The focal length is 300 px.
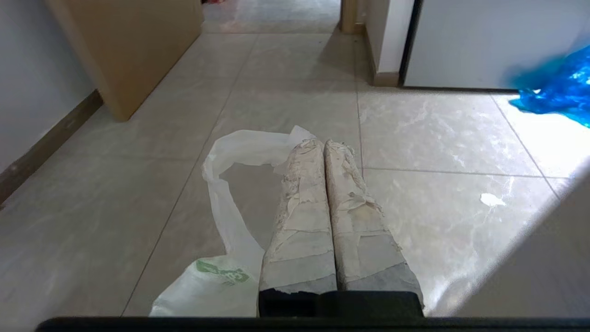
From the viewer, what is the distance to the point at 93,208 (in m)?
0.97

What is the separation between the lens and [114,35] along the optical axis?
119.7 cm

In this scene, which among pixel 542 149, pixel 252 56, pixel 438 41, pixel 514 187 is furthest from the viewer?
pixel 252 56

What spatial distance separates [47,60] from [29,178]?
0.46m

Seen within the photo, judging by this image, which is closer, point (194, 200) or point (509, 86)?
point (194, 200)

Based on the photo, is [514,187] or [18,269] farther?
[514,187]

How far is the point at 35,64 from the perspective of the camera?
110.6 cm

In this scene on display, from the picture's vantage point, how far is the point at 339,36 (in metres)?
1.88

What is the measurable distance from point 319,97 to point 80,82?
1.06 metres

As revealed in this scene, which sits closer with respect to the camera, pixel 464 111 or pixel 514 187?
pixel 514 187

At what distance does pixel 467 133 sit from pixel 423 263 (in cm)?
63.8

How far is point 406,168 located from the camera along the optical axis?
1045 millimetres

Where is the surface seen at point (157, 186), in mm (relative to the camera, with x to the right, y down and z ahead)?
(-470, 62, 1029)

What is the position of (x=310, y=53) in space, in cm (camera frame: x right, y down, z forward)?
(9.6, -66.9, 173.2)

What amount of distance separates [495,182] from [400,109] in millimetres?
480

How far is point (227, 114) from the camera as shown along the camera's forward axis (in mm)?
1322

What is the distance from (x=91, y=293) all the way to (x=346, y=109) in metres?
1.10

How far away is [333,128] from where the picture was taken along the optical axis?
121.8 cm

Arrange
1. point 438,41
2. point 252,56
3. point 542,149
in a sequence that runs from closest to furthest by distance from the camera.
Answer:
point 542,149 → point 438,41 → point 252,56

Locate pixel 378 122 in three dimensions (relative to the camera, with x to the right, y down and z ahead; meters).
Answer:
(0.349, -0.191, 1.238)

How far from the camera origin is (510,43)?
3.988 feet

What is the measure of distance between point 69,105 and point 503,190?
1693 mm

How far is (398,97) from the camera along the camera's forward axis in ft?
4.47
